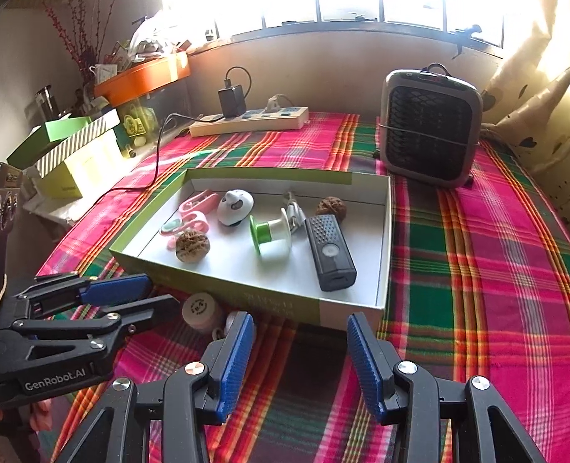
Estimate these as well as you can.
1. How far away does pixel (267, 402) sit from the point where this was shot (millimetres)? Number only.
130
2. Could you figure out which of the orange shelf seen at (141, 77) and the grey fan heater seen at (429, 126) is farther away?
orange shelf
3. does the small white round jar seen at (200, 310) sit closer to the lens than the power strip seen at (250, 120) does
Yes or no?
yes
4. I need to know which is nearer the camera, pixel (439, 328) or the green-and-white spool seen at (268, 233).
pixel (439, 328)
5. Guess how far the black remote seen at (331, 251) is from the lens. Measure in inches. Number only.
7.1
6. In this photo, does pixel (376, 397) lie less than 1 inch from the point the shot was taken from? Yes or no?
no
